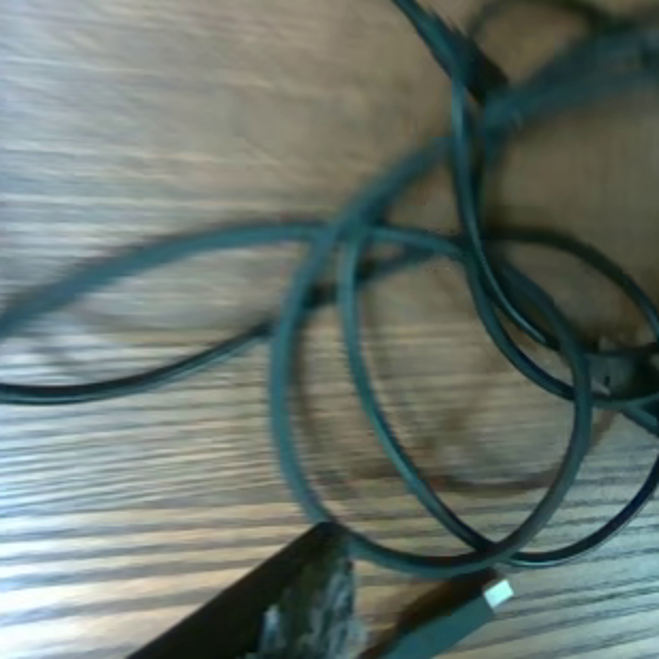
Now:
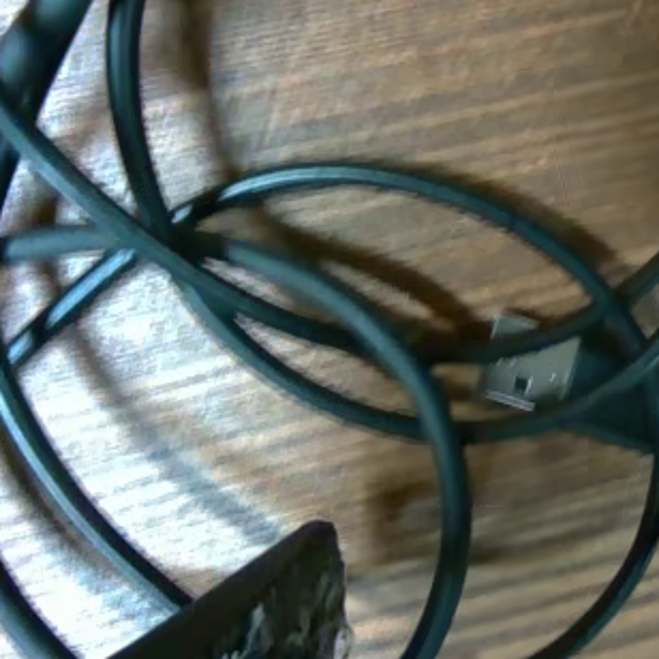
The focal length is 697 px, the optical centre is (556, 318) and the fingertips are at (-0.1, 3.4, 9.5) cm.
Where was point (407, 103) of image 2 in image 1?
[588, 211]
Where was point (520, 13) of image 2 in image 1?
[653, 181]
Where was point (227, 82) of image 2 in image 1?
[509, 175]
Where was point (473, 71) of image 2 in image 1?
[623, 204]
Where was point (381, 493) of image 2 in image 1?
[502, 430]
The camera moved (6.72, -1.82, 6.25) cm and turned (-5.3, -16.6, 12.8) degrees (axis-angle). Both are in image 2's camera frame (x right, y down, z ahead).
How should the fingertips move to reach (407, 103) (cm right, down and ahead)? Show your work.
Match in image 1: (588, 211)
Lens distortion: small
Without the rotation = (588, 211) rotated by (5.3, 16.6, -12.8) degrees = (765, 108)
Disparity in x = 765 - 407 = 358 px
Pixels from centre = 765 - 556 = 209 px
Depth = (focal length · move right - pixels from centre · move ahead) / disparity = (697 · 6.72 - 209 · 6.25) / 358 = (4683.84 - 1306.25) / 358 = 3377.59 / 358 = 9.4 cm
Right of the camera = (x - centre x) · depth / focal length = (407 - 556) · 9.4 / 697 = -2.0 cm
Down from the camera = (y - centre y) · depth / focal length = (103 - 318) · 9.4 / 697 = -2.9 cm
From the fingertips = (right, down, depth) - fingertips = (-2.0, -2.9, 9.4) - (-0.1, 3.4, 9.5) = (-1.9, -6.3, -0.1) cm
Between the fingers? no
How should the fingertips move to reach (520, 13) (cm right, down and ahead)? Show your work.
Match in image 1: (653, 181)
Lens distortion: small
Without the rotation = (653, 181) rotated by (5.3, 16.6, -12.8) degrees = (832, 54)
Disparity in x = 832 - 520 = 312 px
Pixels from centre = 832 - 556 = 276 px
Depth = (focal length · move right - pixels from centre · move ahead) / disparity = (697 · 6.72 - 276 · 6.25) / 312 = (4683.84 - 1725) / 312 = 2958.84 / 312 = 9.5 cm
Right of the camera = (x - centre x) · depth / focal length = (520 - 556) · 9.5 / 697 = -0.5 cm
Down from the camera = (y - centre y) · depth / focal length = (13 - 318) · 9.5 / 697 = -4.2 cm
From the fingertips = (right, down, depth) - fingertips = (-0.5, -4.2, 9.5) - (-0.1, 3.4, 9.5) = (-0.4, -7.6, 0.0) cm
Between the fingers? no
